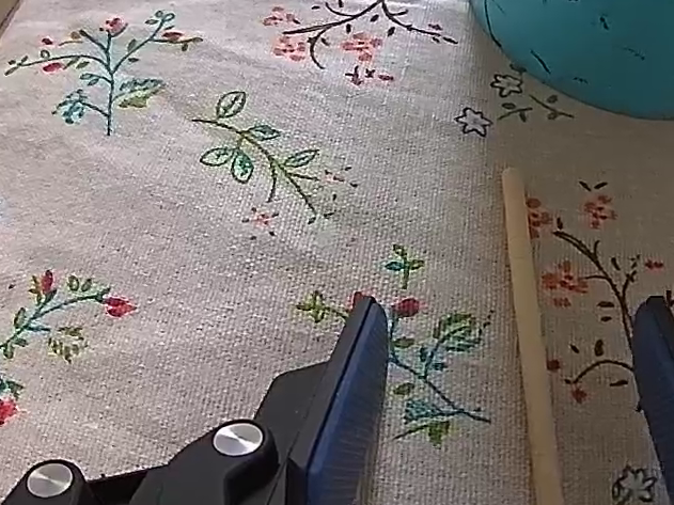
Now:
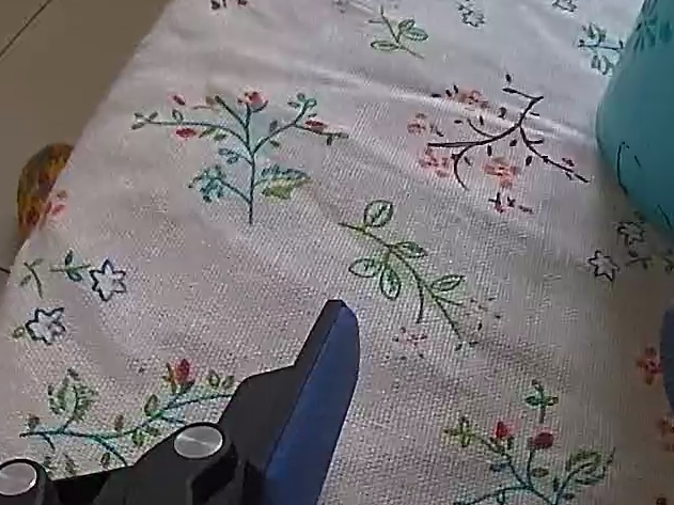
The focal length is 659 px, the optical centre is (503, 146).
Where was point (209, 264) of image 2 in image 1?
[71, 179]
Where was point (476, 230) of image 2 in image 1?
[333, 104]
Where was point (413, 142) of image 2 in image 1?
[269, 34]
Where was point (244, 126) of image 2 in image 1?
[104, 50]
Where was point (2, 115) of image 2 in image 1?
out of view
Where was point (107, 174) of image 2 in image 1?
out of view
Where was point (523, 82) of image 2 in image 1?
out of view
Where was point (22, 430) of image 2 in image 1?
out of view
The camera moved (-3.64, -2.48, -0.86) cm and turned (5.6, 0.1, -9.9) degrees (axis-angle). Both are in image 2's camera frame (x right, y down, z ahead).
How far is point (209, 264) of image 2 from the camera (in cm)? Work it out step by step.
In image 1: (71, 179)
Lens distortion: too large to triangulate
Estimated depth ≈ 14.1 cm
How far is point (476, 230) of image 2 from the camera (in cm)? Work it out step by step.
In image 1: (333, 104)
Lens distortion: small
Without the rotation = (333, 104) rotated by (-5.6, -0.1, 9.9) degrees = (337, 140)
Parallax in x = 337 - 476 = -139 px
Pixels from centre = 337 - 503 = -166 px
Depth = (focal length · move right - pixels from centre · move ahead) / parallax = (659 · (-3.64) - (-166) · (-0.86)) / (-139) = (-2398.76 - 142.76) / (-139) = -2541.52 / (-139) = 18.3 cm
